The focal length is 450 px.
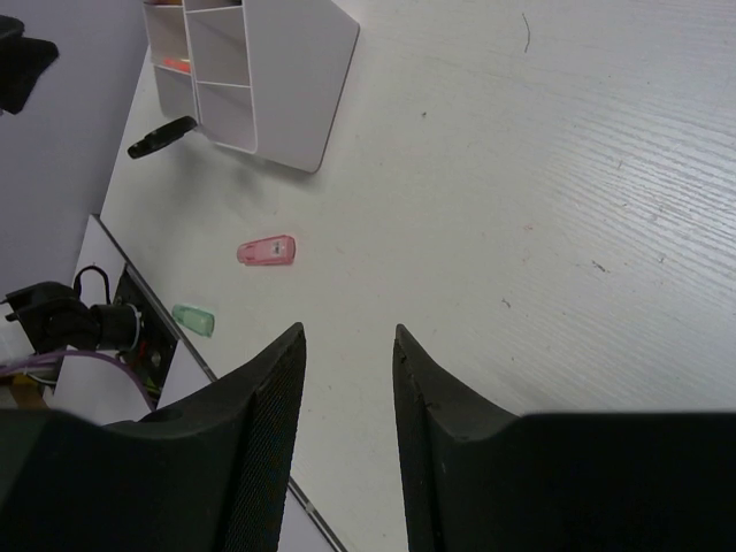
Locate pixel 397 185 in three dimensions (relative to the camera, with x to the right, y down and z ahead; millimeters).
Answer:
(24, -79, 366)

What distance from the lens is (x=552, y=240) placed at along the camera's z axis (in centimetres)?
28.3

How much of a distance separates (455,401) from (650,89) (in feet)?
0.846

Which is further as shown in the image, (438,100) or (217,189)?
(217,189)

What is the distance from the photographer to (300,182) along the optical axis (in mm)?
443

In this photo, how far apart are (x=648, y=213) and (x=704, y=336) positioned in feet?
0.235

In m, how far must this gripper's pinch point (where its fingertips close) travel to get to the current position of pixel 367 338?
0.227

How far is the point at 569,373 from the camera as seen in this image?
0.888 feet

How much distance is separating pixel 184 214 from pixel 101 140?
313mm

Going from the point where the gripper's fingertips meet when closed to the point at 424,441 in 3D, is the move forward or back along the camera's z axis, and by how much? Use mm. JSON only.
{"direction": "back", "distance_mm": 78}

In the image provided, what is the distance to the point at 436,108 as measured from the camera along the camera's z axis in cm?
34.7

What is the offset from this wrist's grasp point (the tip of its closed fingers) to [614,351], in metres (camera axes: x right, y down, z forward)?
(0.147, 0.023, 0.107)

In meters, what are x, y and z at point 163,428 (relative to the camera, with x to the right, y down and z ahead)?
(-0.030, 0.021, 0.066)

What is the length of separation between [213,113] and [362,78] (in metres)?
0.147

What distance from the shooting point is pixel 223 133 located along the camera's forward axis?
441 millimetres

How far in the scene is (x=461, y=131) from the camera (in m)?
0.331

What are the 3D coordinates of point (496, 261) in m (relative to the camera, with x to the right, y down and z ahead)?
(0.087, -0.014, 0.306)

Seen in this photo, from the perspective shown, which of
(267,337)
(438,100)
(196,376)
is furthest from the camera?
(196,376)

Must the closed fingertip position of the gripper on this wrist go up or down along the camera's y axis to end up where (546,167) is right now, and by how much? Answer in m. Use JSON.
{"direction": "up", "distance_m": 0.091}

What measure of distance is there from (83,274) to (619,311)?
86.0 cm

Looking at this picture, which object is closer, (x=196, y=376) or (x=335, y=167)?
(x=335, y=167)

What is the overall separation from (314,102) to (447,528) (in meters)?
0.387

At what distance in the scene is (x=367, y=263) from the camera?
0.380 meters

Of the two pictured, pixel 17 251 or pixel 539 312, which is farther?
pixel 17 251

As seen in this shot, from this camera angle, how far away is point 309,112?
1.292ft

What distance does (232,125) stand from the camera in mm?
445

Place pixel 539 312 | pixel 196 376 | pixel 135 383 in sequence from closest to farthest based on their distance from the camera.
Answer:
pixel 539 312 → pixel 196 376 → pixel 135 383
